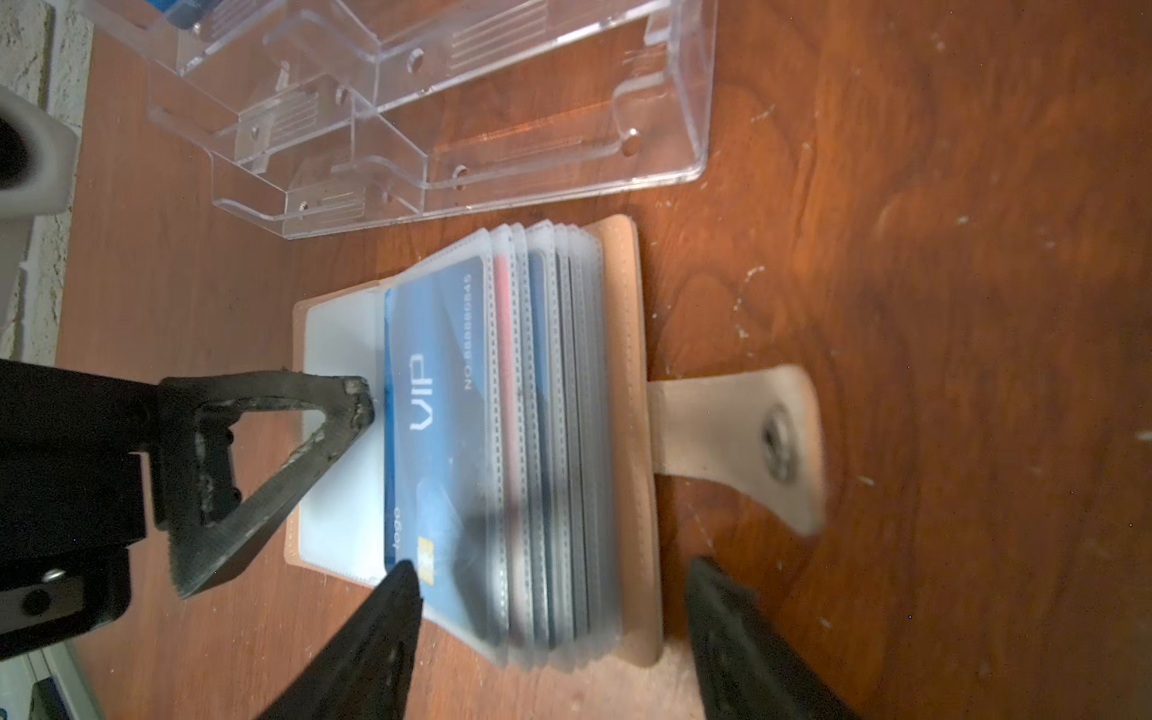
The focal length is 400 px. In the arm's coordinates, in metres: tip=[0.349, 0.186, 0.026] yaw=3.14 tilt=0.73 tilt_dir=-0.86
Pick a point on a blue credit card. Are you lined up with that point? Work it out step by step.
Blue credit card: at (434, 378)
Going straight down, the gripper lands at: (558, 583)
Gap right in the image ≈ -0.027 m
Gap up in the image ≈ 0.045 m
Image right, in the arm's axes = (cos(yaw), sin(yaw)) = (cos(3.14), sin(3.14)) = (-1.000, 0.002)
Image up, in the arm's axes = (-sin(yaw), cos(yaw)) = (-0.002, -1.000)
Move = gap right * image right + gap up * image up = -0.027 * (-1.000, 0.002) + 0.045 * (-0.002, -1.000) = (0.027, -0.045) m
New position = tip + move = (0.349, 0.186) + (0.027, -0.045) = (0.376, 0.141) m
Distance to move = sqrt(0.027^2 + (-0.045)^2) = 0.052 m
Lined up (within 0.02 m)? 0.052 >= 0.02, so no
